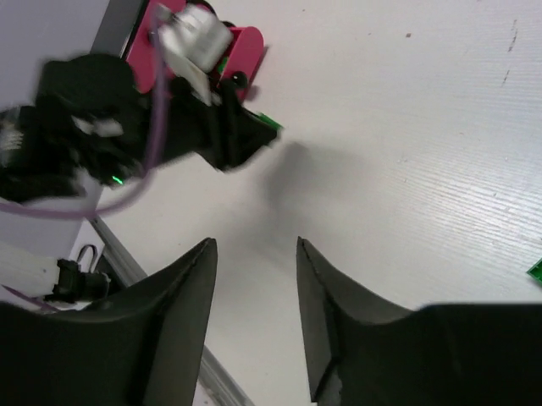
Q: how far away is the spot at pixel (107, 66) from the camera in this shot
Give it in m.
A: That's 0.241 m.
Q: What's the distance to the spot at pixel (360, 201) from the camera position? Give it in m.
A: 0.376 m.
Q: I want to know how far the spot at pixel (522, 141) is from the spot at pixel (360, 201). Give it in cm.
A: approx 15.7 cm
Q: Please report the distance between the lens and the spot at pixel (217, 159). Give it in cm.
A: Close to 34.4 cm.
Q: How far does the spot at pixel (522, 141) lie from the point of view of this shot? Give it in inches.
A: 11.2 in or so.
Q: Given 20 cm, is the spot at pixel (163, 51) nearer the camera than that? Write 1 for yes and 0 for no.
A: 0
